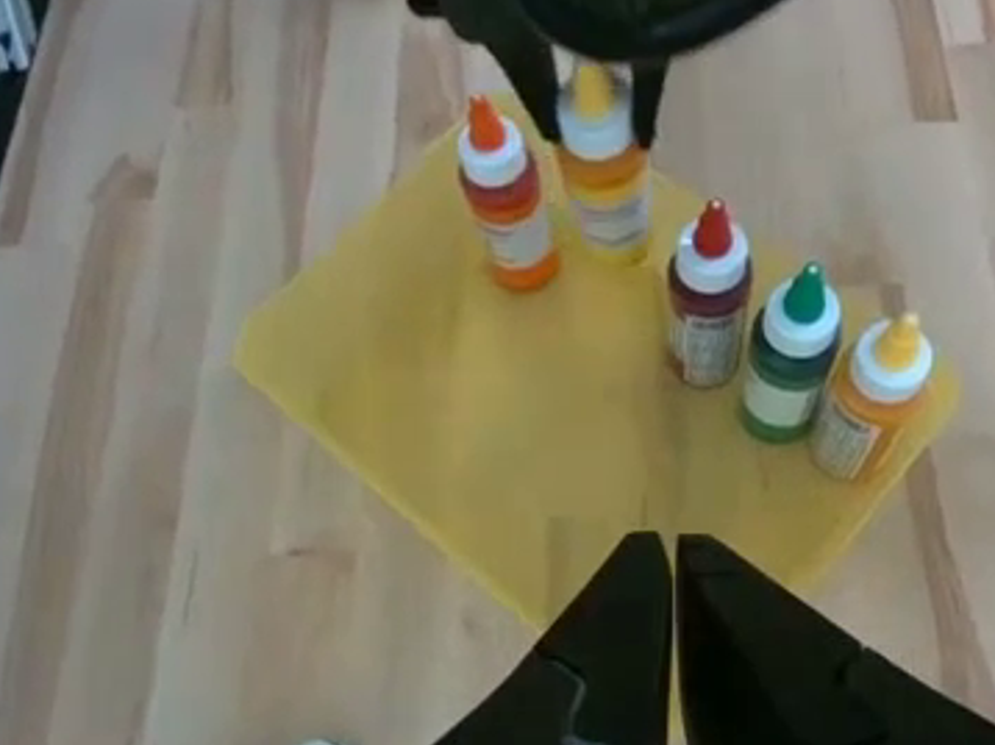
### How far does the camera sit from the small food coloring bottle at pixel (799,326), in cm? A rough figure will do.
Approximately 33 cm.

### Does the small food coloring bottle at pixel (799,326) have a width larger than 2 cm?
Yes.

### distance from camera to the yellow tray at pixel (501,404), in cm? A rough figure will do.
Approximately 44 cm.

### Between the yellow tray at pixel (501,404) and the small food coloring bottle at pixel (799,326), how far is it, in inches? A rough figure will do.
Approximately 6 in.

